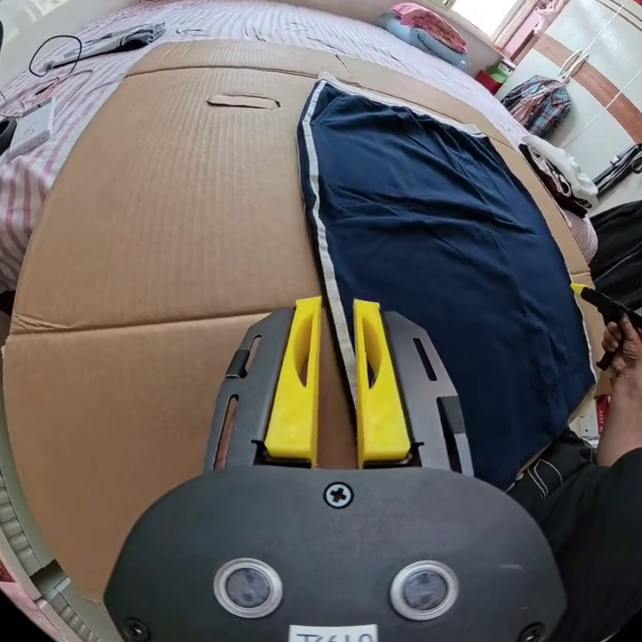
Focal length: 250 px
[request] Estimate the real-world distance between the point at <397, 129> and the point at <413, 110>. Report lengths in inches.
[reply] 4.7 in.
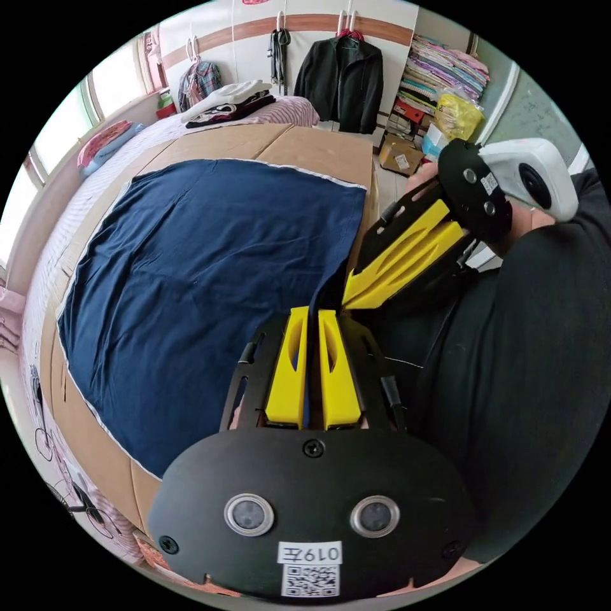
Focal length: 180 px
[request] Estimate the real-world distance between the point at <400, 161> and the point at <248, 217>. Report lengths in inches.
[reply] 74.7 in.
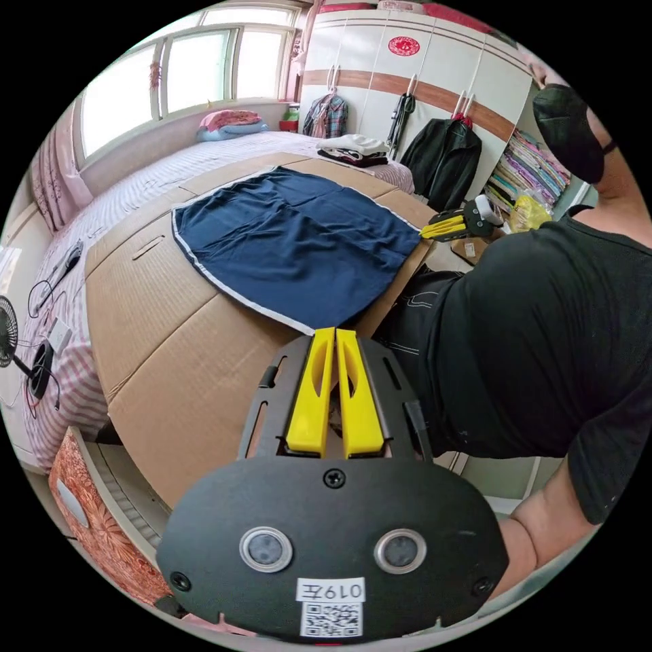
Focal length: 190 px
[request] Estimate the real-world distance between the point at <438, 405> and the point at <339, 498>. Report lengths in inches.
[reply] 11.7 in.
